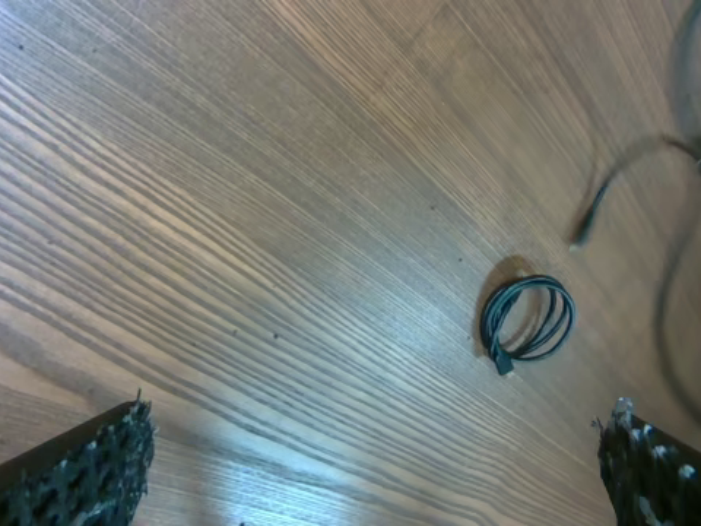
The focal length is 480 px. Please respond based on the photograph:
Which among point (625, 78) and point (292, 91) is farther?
point (625, 78)

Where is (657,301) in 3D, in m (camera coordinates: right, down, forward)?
(0.390, 0.049, 0.571)

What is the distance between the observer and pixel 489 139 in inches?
15.29

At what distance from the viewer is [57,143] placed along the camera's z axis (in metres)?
0.266

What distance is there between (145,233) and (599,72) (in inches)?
16.11

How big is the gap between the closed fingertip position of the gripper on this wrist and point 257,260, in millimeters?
249

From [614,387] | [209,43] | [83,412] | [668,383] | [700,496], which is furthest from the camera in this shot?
[668,383]

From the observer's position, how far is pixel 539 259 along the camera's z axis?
0.454m

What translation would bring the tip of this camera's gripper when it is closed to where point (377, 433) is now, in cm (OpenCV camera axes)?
(1.9, 11.8, 32.8)

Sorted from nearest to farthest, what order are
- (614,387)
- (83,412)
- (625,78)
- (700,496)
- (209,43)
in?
(700,496)
(209,43)
(83,412)
(625,78)
(614,387)

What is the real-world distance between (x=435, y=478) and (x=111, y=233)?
37.6cm

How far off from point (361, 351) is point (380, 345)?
0.018m

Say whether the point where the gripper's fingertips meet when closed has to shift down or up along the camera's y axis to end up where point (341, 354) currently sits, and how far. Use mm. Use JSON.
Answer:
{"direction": "down", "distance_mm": 39}

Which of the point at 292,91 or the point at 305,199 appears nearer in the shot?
the point at 292,91

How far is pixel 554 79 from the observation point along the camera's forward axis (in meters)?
0.402

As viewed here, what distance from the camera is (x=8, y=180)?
0.856 ft

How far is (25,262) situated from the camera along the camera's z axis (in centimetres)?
27.4

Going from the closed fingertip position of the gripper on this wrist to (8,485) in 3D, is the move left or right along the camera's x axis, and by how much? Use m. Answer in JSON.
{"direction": "left", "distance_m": 0.050}

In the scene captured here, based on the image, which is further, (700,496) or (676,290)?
(676,290)

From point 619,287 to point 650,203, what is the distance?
100 mm

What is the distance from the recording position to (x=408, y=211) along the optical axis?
37.3 cm

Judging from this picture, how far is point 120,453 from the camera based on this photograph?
0.086 m

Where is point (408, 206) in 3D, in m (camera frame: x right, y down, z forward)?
(0.046, -0.044, 0.372)

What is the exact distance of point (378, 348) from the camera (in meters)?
0.398

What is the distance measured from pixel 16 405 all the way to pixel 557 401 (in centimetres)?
50.2

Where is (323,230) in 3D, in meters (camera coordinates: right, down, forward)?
(-0.019, -0.024, 0.346)

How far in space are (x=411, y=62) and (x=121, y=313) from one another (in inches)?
10.19
